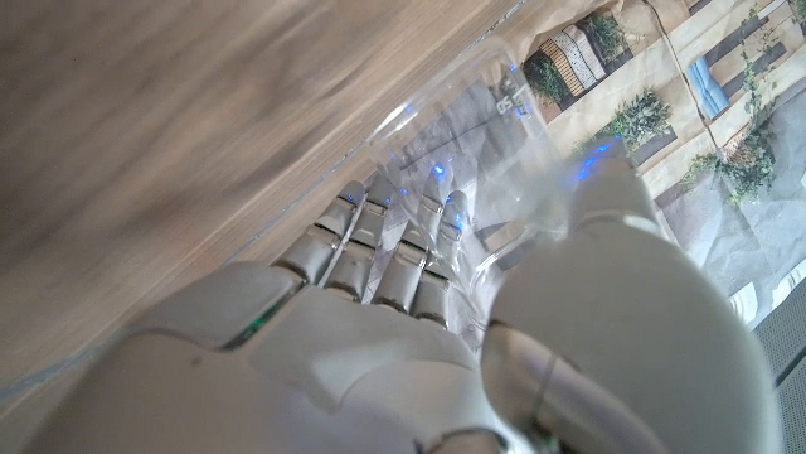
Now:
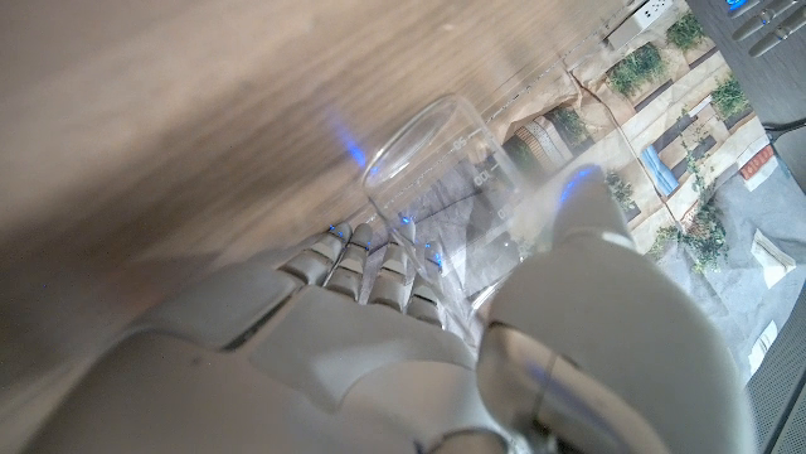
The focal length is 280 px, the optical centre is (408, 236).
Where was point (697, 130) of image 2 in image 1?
[764, 36]
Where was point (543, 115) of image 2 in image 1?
[575, 24]
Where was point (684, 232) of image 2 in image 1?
[724, 160]
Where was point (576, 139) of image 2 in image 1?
[611, 52]
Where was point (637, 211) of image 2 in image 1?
[673, 136]
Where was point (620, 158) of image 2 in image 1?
[661, 74]
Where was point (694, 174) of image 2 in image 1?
[750, 92]
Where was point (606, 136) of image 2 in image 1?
[648, 48]
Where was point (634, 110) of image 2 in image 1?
[688, 12]
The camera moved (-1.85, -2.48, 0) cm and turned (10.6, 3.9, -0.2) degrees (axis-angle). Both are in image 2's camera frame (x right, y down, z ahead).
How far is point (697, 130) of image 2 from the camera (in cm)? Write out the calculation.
In image 1: (764, 36)
Lens distortion: small, but non-square pixels can throw off triangulation
Estimated depth ≈ 80.9 cm
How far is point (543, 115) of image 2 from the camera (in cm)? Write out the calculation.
In image 1: (575, 24)
Lens distortion: small, but non-square pixels can throw off triangulation
Estimated depth ≈ 68.7 cm
